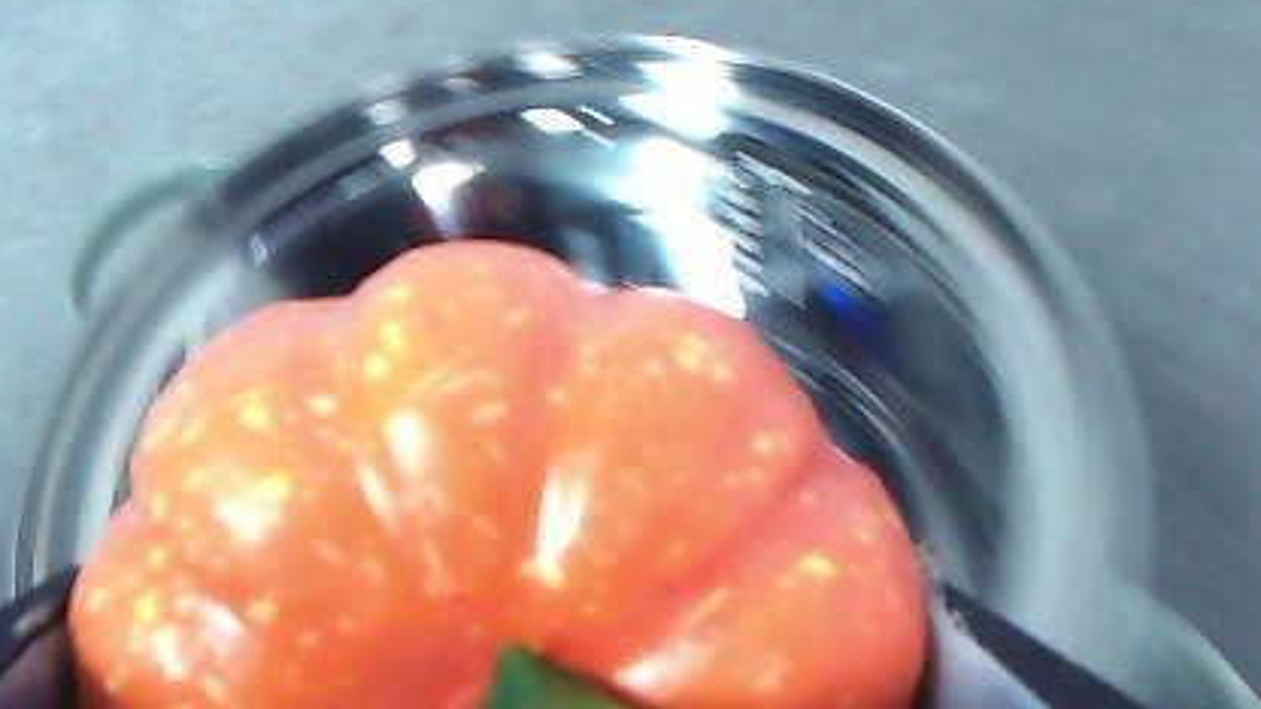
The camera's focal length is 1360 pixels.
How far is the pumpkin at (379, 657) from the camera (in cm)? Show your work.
Physical size ≈ 6.3 cm
Endpoints: (77, 657), (923, 657)
Apparent size = 923 - 77 = 846 px
Distance from the camera = focal length × physical size / apparent size = 1360 × 6.3 / 846 = 10.1 cm
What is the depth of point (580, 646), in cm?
9.7
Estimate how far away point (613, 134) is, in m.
0.356
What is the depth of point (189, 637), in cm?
9.6
